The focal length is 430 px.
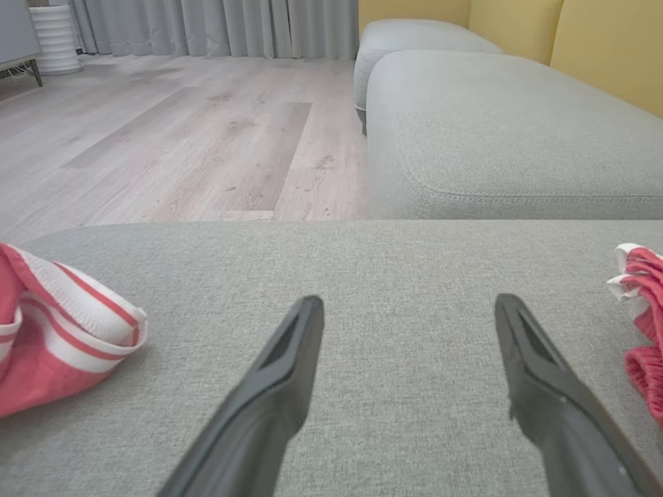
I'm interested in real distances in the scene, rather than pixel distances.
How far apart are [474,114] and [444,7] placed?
7.158ft

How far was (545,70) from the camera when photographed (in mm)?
1113

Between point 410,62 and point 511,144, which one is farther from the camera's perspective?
point 410,62

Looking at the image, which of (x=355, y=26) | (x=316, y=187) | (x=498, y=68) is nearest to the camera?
(x=498, y=68)

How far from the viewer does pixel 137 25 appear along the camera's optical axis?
135.60 inches

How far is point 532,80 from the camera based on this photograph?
37.17 inches

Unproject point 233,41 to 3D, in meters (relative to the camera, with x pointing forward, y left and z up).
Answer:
(3.457, 0.711, 1.539)

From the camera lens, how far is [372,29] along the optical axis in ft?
7.032

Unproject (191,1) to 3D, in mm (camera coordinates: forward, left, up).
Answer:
(3348, 974, 1760)

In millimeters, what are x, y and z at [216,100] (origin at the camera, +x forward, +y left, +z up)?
(2305, 555, 734)

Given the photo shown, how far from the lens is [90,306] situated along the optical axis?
8.52 inches

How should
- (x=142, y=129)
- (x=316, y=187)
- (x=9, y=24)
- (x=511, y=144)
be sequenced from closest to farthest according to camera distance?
(x=511, y=144)
(x=316, y=187)
(x=142, y=129)
(x=9, y=24)

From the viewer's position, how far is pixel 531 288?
25.7 cm

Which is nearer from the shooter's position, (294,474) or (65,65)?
(294,474)

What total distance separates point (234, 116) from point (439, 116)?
1516mm

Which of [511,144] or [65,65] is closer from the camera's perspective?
[511,144]

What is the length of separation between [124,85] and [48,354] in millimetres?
2744

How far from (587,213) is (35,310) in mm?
533

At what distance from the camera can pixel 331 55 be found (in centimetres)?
345.6

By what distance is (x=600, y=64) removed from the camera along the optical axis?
1.059 meters

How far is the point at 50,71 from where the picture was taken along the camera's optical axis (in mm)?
2862

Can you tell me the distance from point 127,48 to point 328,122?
2.346 meters

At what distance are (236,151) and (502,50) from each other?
1094 mm
